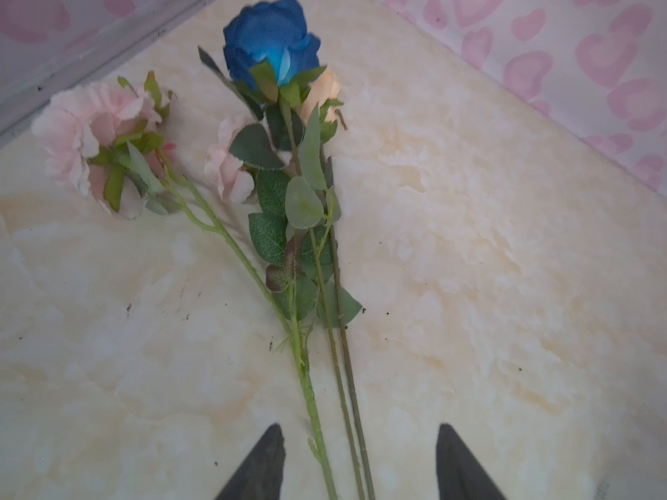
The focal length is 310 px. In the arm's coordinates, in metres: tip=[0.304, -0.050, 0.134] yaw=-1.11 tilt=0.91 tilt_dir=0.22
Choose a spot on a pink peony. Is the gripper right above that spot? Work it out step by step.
Pink peony: pixel (83, 132)
Spot straight below the gripper: (298, 426)
Gap right in the image: about -0.137 m
Gap up in the image: about 0.145 m
Image right, in the arm's axes = (cos(yaw), sin(yaw)) = (cos(-1.11), sin(-1.11)) = (0.445, -0.896)
Image up, in the arm's axes = (-sin(yaw), cos(yaw)) = (0.896, 0.445)
Move = gap right * image right + gap up * image up = -0.137 * (0.445, -0.896) + 0.145 * (0.896, 0.445) = (0.069, 0.187) m
Target = tip + move = (0.304, -0.050) + (0.069, 0.187) = (0.373, 0.137) m
Length of the move = sqrt(0.069^2 + 0.187^2) = 0.199 m
Lined up (within 0.02 m)? 0.199 >= 0.02, so no
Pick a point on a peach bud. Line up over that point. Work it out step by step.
Peach bud: pixel (324, 92)
Spot straight below the gripper: (298, 426)
Gap right in the image: about 0.000 m
Gap up in the image: about 0.240 m
Image right, in the arm's axes = (cos(yaw), sin(yaw)) = (cos(-1.11), sin(-1.11)) = (0.445, -0.896)
Image up, in the arm's axes = (-sin(yaw), cos(yaw)) = (0.896, 0.445)
Move = gap right * image right + gap up * image up = 0.000 * (0.445, -0.896) + 0.240 * (0.896, 0.445) = (0.215, 0.107) m
Target = tip + move = (0.304, -0.050) + (0.215, 0.107) = (0.519, 0.057) m
Length of the move = sqrt(0.215^2 + 0.107^2) = 0.240 m
Lined up before moving (within 0.02 m)? 0.240 >= 0.02, so no
